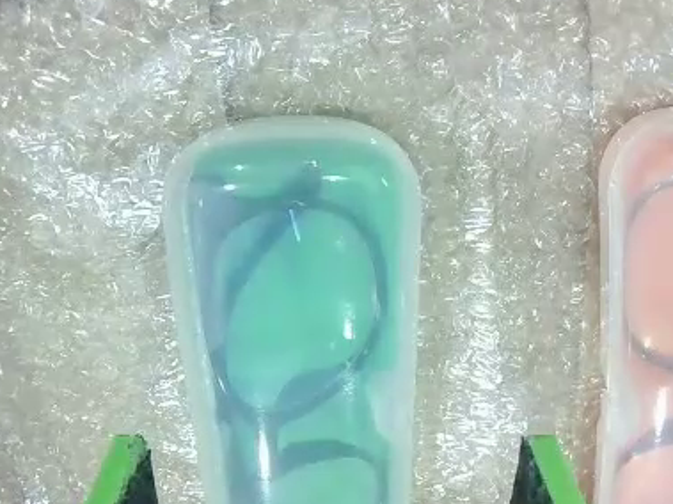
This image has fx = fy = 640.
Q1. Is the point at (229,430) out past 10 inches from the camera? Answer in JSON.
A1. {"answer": false}

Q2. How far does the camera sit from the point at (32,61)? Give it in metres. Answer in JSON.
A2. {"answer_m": 0.160}

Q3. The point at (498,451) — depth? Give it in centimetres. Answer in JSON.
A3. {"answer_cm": 19.2}

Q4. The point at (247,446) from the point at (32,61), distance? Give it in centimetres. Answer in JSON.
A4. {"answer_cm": 12.3}

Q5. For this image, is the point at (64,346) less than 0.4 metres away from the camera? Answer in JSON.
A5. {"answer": true}

